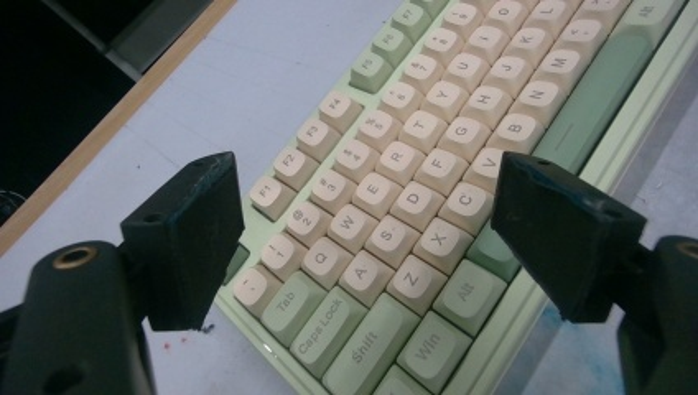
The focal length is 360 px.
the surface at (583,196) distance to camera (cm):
7.6
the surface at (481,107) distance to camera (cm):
15.8
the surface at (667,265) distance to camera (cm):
6.4
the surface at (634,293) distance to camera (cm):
6.8
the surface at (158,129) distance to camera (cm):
31.8
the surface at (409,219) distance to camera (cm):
14.9
